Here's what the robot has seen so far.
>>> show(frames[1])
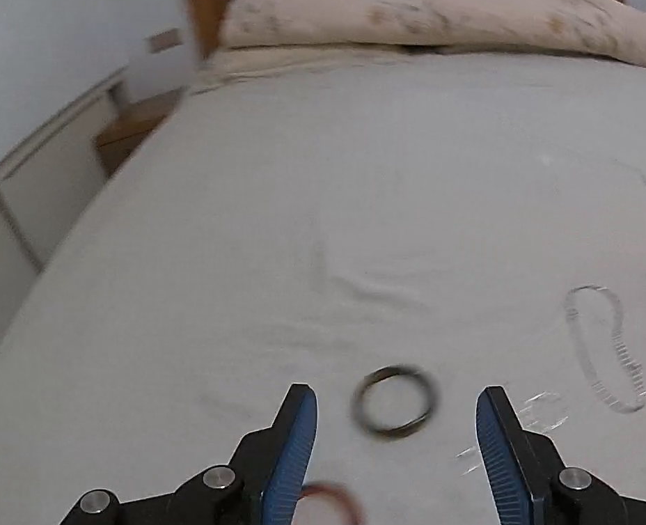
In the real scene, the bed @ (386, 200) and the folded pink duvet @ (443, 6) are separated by 892 millimetres, point to point.
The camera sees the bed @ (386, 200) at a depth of 636 millimetres.
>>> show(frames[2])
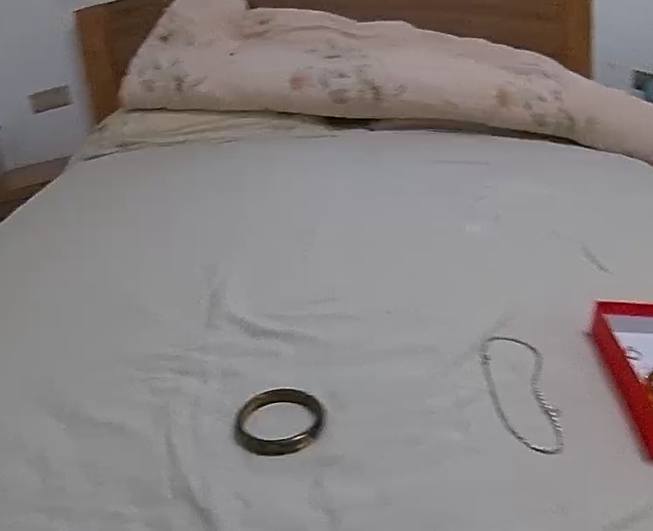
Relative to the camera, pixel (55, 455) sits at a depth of 396 millimetres.
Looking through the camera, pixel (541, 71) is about 1486 millimetres away.
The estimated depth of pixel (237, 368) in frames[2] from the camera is 504 millimetres.
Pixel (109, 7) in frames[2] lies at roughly 1697 millimetres from the camera.
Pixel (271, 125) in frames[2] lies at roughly 1496 millimetres from the camera.
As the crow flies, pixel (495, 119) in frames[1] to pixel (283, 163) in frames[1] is 443 millimetres.
